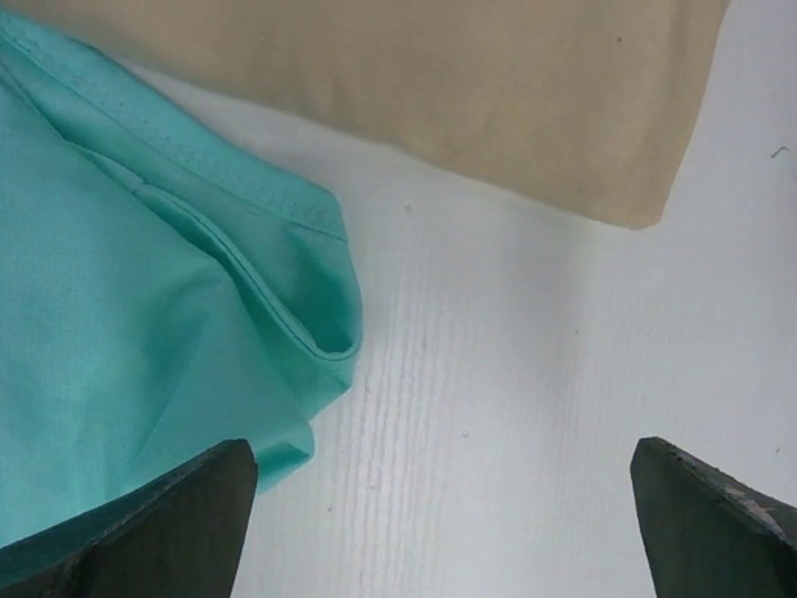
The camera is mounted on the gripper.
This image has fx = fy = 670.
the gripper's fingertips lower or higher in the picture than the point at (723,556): higher
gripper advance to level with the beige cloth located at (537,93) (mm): 129
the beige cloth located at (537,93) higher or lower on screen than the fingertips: higher
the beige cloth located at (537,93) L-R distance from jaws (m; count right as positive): 0.03
